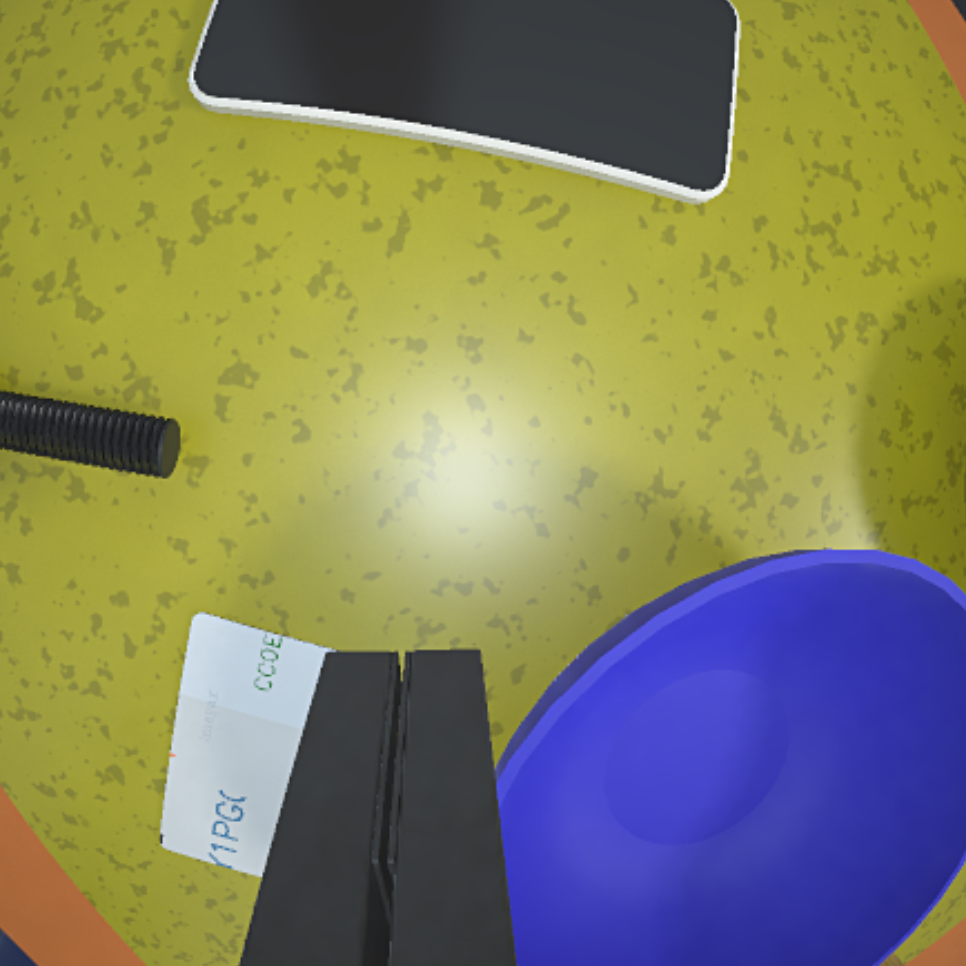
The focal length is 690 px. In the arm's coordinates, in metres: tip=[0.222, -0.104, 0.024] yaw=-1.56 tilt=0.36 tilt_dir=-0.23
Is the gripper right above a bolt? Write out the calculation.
Bolt: at (32, 424)
Where the gripper would land: (405, 562)
Error right in the picture ≈ -0.096 m
Error up in the picture ≈ 0.043 m
Picture right, in the arm's axes = (cos(yaw), sin(yaw)) = (cos(-1.56), sin(-1.56)) = (0.011, -1.000)
Picture up, in the arm's axes = (-sin(yaw), cos(yaw)) = (1.000, 0.011)
Move = error right × picture right + error up × picture up = -0.096 × (0.011, -1.000) + 0.043 × (1.000, 0.011) = (0.042, 0.096) m
New position = tip + move = (0.222, -0.104) + (0.042, 0.096) = (0.264, -0.008) m
Length of the move = √(0.042² + 0.096²) = 0.105 m
Lined up (within 0.02 m)? 0.105 ≥ 0.02, so no
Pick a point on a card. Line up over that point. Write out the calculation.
Card: at (234, 740)
Where the gripper would land: (405, 562)
Error right in the picture ≈ -0.054 m
Error up in the picture ≈ -0.051 m
Picture right, in the arm's axes = (cos(yaw), sin(yaw)) = (cos(-1.56), sin(-1.56)) = (0.011, -1.000)
Picture up, in the arm's axes = (-sin(yaw), cos(yaw)) = (1.000, 0.011)
Move = error right × picture right + error up × picture up = -0.054 × (0.011, -1.000) + (-0.051) × (1.000, 0.011) = (-0.052, 0.053) m
New position = tip + move = (0.222, -0.104) + (-0.052, 0.053) = (0.170, -0.051) m
Length of the move = √((-0.052)² + 0.053²) = 0.074 m
Lined up before moving (within 0.02 m)? 0.074 ≥ 0.02, so no
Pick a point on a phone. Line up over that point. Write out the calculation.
Phone: at (477, 47)
Where the gripper would land: (405, 562)
Error right in the picture ≈ 0.024 m
Error up in the picture ≈ 0.141 m
Picture right, in the arm's axes = (cos(yaw), sin(yaw)) = (cos(-1.56), sin(-1.56)) = (0.011, -1.000)
Picture up, in the arm's axes = (-sin(yaw), cos(yaw)) = (1.000, 0.011)
Move = error right × picture right + error up × picture up = 0.024 × (0.011, -1.000) + 0.141 × (1.000, 0.011) = (0.141, -0.022) m
New position = tip + move = (0.222, -0.104) + (0.141, -0.022) = (0.363, -0.126) m
Length of the move = √(0.141² + (-0.022)²) = 0.143 m
Lined up before moving (within 0.02 m)? 0.143 ≥ 0.02, so no
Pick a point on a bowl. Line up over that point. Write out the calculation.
Bowl: at (753, 780)
Where the gripper would land: (405, 562)
Error right in the picture ≈ 0.107 m
Error up in the picture ≈ -0.081 m
Picture right, in the arm's axes = (cos(yaw), sin(yaw)) = (cos(-1.56), sin(-1.56)) = (0.011, -1.000)
Picture up, in the arm's axes = (-sin(yaw), cos(yaw)) = (1.000, 0.011)
Move = error right × picture right + error up × picture up = 0.107 × (0.011, -1.000) + (-0.081) × (1.000, 0.011) = (-0.080, -0.108) m
New position = tip + move = (0.222, -0.104) + (-0.080, -0.108) = (0.142, -0.212) m
Length of the move = √((-0.080)² + (-0.108)²) = 0.134 m
Lined up before moving (within 0.02 m)? 0.134 ≥ 0.02, so no
